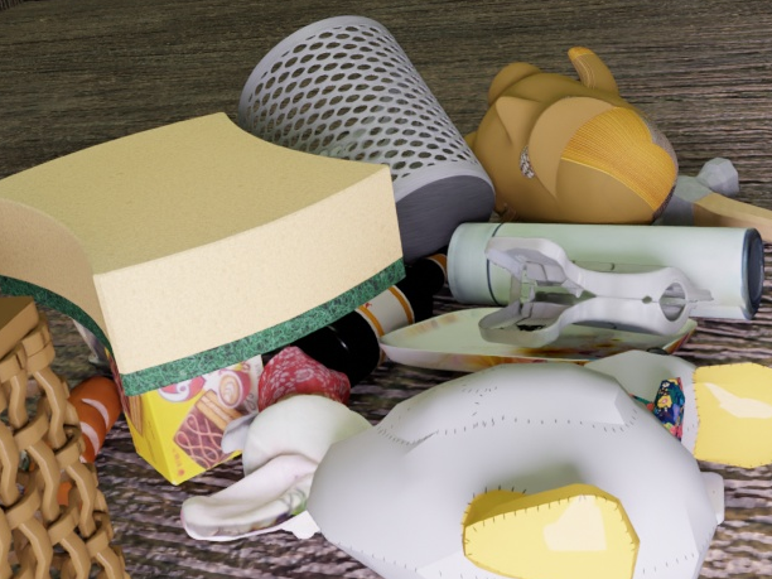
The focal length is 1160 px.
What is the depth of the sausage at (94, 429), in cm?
77.9
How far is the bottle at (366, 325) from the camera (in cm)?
87.9
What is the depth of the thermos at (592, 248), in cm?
86.8
